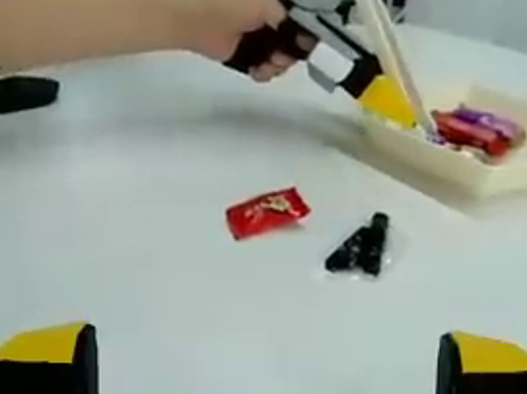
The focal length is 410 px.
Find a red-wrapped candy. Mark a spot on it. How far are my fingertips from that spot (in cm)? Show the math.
Where the fingertips would meet: at (293, 315), depth ≈ 12.8 cm
Red-wrapped candy: at (277, 208), depth ≈ 23.7 cm
Forward = object depth - fingertip depth = 23.7 - 12.8 = 10.9 cm
Right of the fingertips ≈ -0.1 cm
Down from the fingertips ≈ -2.0 cm
Straight-line distance = √(forward² + right² + down²) = √(10.9² + (-0.1)² + (-2.0)²) = 11.1 cm
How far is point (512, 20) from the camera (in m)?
2.058
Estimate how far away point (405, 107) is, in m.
0.308
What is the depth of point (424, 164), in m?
0.284
